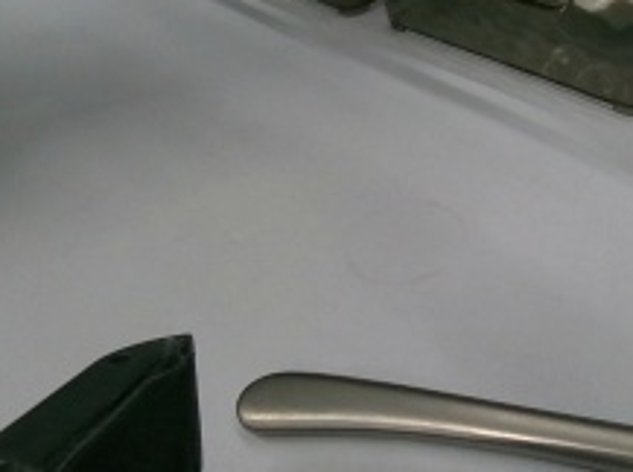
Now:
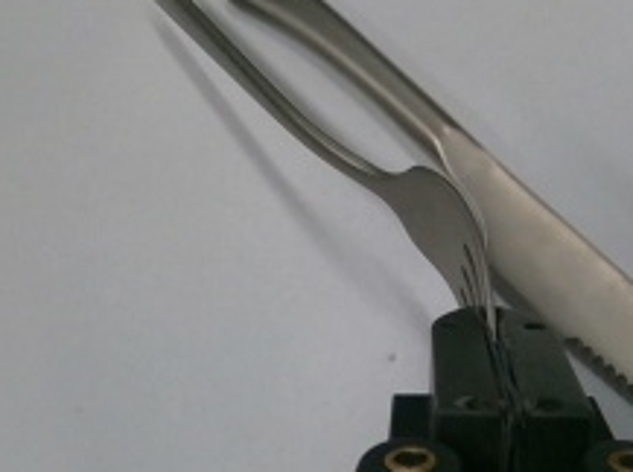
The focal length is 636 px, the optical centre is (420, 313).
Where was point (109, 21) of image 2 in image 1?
[226, 313]
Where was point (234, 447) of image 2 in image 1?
out of view
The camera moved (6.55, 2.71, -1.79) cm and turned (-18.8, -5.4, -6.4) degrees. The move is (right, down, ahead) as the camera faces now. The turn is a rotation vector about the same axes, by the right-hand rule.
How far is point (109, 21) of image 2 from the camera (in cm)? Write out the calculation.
In image 1: (226, 313)
Lens distortion: small
With the camera's turn undone = (226, 313) rotated by (18.8, 5.4, 6.4) degrees = (294, 80)
Parallax in x = 294 − 109 = 185 px
Pixels from centre = 294 − 420 = -126 px
Depth = (focal length × move right − pixels from centre × move ahead) ÷ parallax = (636 × 6.55 − (-126) × (-1.79)) ÷ 185 = (4165.8 − 225.54) ÷ 185 = 3940.26 ÷ 185 = 21.3 cm
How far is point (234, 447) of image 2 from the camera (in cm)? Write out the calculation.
In image 1: out of view, so can't triangulate
Depth ≈ 14.3 cm
